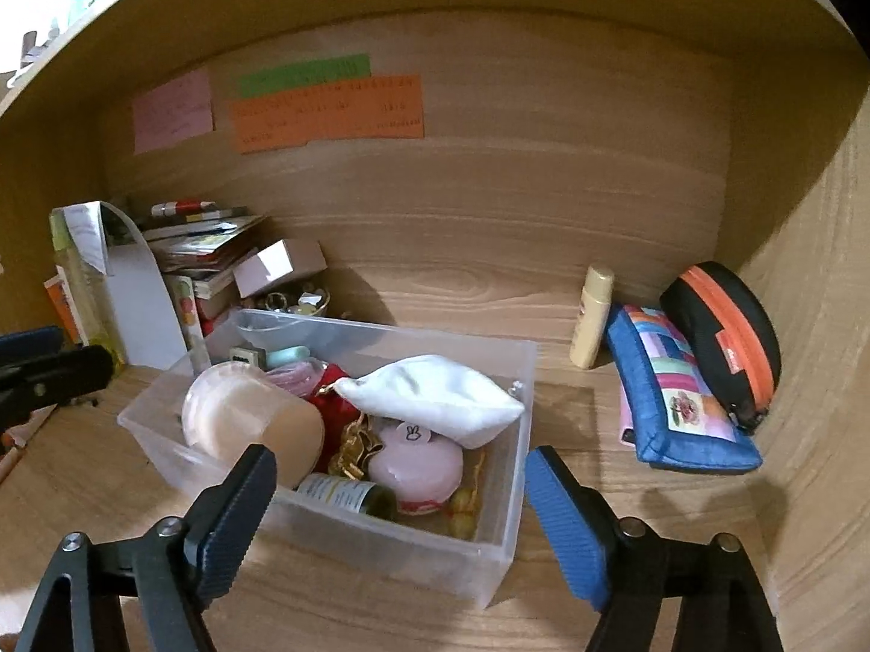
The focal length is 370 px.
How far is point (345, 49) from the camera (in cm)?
26.2
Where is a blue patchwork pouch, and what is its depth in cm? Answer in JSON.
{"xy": [681, 400], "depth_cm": 20.7}
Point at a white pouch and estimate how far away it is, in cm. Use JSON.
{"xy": [435, 397], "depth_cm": 20.6}
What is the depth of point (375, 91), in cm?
28.3
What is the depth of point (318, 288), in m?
0.382
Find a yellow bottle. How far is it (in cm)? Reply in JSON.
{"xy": [591, 316], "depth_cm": 30.9}
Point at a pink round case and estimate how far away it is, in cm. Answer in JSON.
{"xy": [416, 467], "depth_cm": 21.0}
